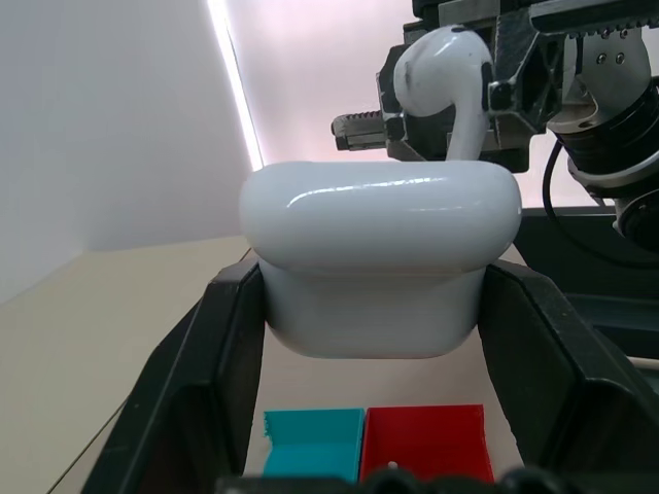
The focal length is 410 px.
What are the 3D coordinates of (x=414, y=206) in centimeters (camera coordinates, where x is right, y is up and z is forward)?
(1.4, 0.7, 7.0)

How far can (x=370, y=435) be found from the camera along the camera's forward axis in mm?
252

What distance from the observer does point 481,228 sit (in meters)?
0.07

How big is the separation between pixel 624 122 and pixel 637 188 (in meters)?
0.05

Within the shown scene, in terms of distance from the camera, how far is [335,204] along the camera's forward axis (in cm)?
7.1

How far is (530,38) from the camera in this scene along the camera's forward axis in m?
0.09

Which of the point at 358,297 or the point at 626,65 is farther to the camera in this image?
the point at 626,65

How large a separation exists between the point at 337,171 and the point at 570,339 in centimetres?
4.8

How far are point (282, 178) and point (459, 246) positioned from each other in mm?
34

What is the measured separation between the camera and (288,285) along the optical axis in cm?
8.7

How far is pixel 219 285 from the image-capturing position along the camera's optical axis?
3.16 inches

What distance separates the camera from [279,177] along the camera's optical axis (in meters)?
0.07

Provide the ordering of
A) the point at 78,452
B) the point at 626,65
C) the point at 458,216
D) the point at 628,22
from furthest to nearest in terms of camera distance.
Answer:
the point at 78,452 → the point at 626,65 → the point at 628,22 → the point at 458,216

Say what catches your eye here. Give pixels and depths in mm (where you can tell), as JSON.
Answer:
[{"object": "earbud", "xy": [444, 83]}, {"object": "case", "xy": [381, 258], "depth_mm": 74}]

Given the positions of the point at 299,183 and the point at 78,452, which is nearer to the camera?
the point at 299,183

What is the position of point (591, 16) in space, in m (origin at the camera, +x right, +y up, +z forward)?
(0.062, 0.055, 0.094)

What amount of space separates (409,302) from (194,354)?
45 millimetres

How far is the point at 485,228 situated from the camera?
69 millimetres
